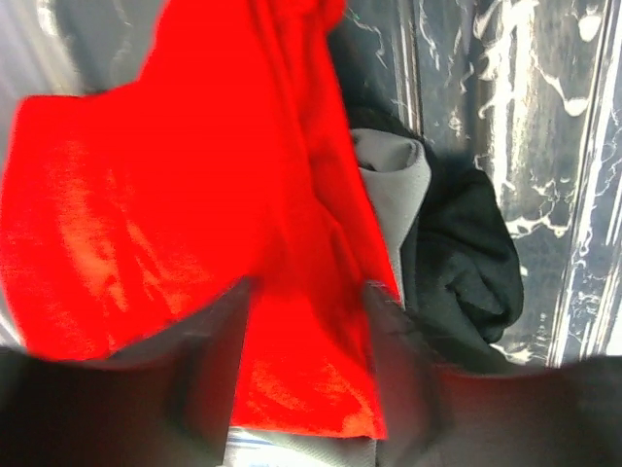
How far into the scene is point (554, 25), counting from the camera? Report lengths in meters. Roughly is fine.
0.16 meters.
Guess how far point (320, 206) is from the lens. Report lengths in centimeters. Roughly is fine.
15 centimeters.
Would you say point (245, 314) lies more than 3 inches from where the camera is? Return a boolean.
True
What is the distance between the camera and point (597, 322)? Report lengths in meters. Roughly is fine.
0.24 meters.
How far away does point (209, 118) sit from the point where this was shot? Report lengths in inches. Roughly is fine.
6 inches.
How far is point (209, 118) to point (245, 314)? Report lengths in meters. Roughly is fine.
0.08 meters.
